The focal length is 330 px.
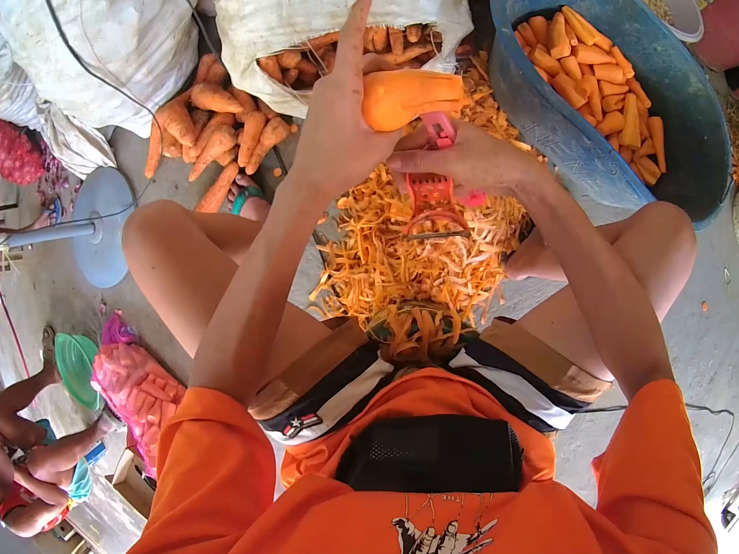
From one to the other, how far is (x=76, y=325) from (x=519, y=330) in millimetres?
1581

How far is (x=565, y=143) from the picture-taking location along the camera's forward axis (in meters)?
0.573

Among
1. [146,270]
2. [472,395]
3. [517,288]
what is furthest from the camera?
[517,288]

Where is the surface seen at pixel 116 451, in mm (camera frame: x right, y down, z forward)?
(-1223, 827, 1054)

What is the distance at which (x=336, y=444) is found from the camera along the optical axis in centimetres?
36.6

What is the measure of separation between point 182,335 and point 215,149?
567mm

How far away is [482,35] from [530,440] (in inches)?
36.78

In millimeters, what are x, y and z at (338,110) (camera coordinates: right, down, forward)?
(-24, -127, 227)

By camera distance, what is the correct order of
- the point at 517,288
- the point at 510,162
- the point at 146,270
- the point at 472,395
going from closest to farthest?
the point at 510,162, the point at 146,270, the point at 472,395, the point at 517,288

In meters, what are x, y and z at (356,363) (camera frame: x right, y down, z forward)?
(-0.017, 0.115, 0.426)

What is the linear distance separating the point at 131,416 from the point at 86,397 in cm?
54.6

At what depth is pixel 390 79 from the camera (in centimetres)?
22.3

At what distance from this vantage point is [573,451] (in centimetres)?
80.9

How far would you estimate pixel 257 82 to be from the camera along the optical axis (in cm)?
58.0

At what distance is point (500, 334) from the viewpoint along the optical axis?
42.0 centimetres

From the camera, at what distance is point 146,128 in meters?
0.763

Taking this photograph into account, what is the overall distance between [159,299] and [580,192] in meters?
0.923

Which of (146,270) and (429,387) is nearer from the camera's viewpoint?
(146,270)

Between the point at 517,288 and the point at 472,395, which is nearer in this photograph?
the point at 472,395

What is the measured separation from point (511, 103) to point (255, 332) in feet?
2.261

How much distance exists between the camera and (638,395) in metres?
0.219

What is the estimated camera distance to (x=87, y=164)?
0.784 meters

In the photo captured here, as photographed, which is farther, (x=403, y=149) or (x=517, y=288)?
(x=517, y=288)
